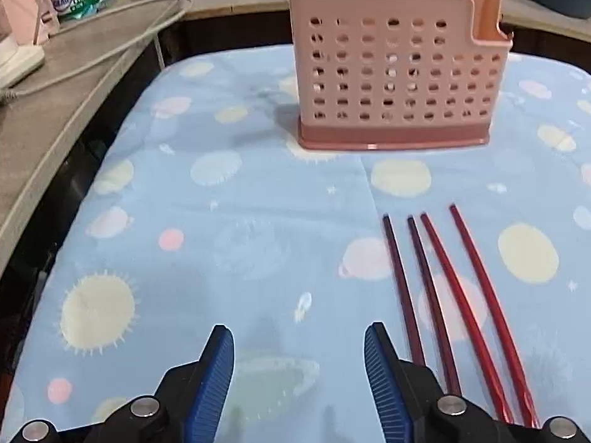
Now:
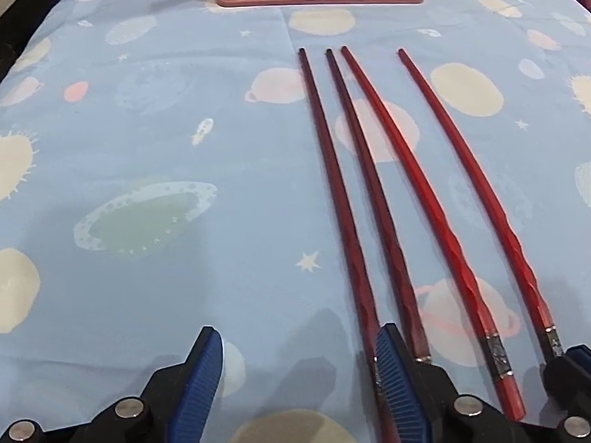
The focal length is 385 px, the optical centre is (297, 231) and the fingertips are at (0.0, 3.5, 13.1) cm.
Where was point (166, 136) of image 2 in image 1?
[268, 308]
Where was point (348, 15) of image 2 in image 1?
[424, 170]
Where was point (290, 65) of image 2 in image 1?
[375, 234]
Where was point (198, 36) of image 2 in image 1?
[287, 189]
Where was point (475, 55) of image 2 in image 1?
[536, 210]
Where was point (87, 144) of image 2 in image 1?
[191, 304]
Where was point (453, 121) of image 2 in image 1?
[515, 292]
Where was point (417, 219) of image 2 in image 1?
[480, 393]
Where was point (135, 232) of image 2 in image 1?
[248, 401]
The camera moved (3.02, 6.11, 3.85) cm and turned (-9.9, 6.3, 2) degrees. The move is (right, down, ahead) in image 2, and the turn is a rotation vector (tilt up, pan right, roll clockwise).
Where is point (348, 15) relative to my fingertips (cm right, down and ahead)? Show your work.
In image 1: (424, 170)
Lens distortion: too large to triangulate
Depth ≈ 26.8 cm
Right of the camera ≈ 4.0 cm
Down from the camera ≈ -17.1 cm
From the fingertips = (right, down, depth) - fingertips = (4.0, -17.1, 26.8) - (0.0, 3.5, 13.1) = (4.0, -20.6, 13.7) cm
Is that point where the fingertips would close? no
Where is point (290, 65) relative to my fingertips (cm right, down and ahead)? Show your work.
In image 1: (375, 234)
Lens distortion: too large to triangulate
Depth ≈ 23.3 cm
Right of the camera ≈ -0.5 cm
Down from the camera ≈ -10.8 cm
From the fingertips = (right, down, depth) - fingertips = (-0.5, -10.8, 23.3) - (0.0, 3.5, 13.1) = (-0.5, -14.3, 10.2) cm
Is that point where the fingertips would close? no
